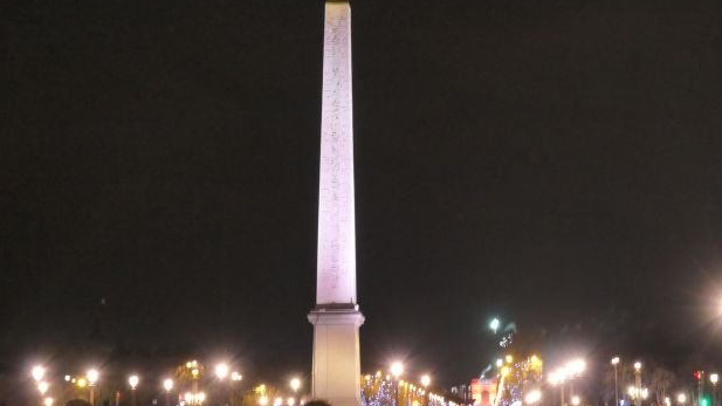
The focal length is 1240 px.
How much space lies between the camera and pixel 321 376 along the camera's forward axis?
50.3m

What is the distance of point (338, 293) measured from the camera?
164 ft

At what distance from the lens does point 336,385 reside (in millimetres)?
50204

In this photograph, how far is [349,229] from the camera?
49.9 meters

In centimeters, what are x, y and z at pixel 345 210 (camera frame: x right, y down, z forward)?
(-59, 28, 4956)

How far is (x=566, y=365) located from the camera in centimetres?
6426

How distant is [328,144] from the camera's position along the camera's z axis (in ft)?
165

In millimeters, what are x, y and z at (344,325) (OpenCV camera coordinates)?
(-653, 4928, 49864)

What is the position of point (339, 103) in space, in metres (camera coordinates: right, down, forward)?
(-0.84, -4.03, 50.81)

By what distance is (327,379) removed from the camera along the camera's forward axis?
1973 inches

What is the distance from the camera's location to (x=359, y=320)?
5039 centimetres

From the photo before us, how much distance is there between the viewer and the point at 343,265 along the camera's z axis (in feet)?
163
